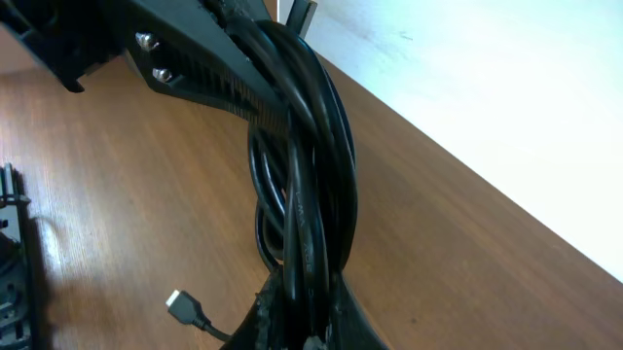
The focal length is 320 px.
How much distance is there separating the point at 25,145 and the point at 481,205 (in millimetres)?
871

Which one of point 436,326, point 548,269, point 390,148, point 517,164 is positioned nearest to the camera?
point 436,326

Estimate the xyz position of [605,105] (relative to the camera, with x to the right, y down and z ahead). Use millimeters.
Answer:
(422, -97, 445)

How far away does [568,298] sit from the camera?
48.0cm

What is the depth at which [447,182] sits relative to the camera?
2.061 feet

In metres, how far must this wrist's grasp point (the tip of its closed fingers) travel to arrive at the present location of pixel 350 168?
0.040

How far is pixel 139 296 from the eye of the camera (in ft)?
1.401

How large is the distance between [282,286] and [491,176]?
0.663 m

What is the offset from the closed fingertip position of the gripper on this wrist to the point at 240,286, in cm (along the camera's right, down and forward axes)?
(-9.7, 12.6, 35.4)

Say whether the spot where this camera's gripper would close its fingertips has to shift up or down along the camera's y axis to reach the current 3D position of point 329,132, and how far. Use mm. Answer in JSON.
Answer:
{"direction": "up", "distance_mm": 48}

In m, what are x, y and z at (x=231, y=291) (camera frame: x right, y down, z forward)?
(-0.109, 0.166, 0.443)

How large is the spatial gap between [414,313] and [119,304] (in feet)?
1.323

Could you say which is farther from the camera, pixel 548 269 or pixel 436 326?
pixel 548 269

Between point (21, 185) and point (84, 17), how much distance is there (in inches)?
23.53

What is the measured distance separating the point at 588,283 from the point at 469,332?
0.782 ft

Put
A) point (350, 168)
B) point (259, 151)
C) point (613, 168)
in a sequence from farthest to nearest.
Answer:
point (613, 168)
point (259, 151)
point (350, 168)

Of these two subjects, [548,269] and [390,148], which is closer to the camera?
[548,269]

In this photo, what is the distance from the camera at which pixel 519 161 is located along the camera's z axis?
574mm

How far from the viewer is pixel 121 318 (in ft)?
1.333

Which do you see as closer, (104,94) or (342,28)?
(104,94)

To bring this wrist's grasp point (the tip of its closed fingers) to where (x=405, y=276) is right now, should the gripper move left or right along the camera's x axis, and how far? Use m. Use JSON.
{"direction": "right", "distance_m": 0.148}

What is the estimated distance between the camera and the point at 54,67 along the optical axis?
0.387 feet

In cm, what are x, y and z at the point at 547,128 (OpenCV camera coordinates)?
(39.3, -7.4, 51.5)

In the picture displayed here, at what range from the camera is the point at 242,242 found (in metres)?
0.496

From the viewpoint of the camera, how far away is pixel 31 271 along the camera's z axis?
0.435 metres

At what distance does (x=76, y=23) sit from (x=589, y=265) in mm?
719

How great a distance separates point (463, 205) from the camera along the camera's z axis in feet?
1.936
